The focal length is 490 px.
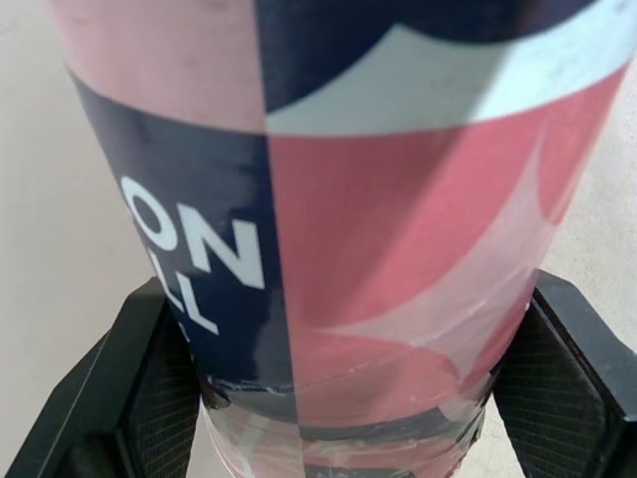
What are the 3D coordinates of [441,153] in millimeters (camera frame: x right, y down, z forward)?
(12, -8, 47)

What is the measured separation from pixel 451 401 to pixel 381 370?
0.016 meters

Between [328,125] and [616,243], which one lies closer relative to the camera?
[328,125]

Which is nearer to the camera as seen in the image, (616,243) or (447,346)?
(447,346)

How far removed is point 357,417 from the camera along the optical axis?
6.3 cm

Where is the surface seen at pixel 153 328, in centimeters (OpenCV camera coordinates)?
(-2.3, 1.2, 6.7)

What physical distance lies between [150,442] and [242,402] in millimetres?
13

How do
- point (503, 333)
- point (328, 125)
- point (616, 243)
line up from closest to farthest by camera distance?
point (328, 125)
point (503, 333)
point (616, 243)

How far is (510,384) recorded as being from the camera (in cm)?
7.8

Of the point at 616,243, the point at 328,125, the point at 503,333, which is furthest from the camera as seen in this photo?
the point at 616,243

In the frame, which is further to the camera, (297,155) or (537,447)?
(537,447)

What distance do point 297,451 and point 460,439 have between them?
0.090ft

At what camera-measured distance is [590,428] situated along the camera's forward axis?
59mm

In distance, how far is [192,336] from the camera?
6.5 cm

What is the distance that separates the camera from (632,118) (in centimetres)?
14.8

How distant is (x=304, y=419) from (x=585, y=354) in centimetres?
3.7

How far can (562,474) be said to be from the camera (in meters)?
0.066

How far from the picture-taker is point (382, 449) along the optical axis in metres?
0.069

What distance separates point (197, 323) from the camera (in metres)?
0.060

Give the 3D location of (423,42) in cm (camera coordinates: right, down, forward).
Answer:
(0.9, -1.6, 4.0)

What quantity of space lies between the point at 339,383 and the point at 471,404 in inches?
1.02

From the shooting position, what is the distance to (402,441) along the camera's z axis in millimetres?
69
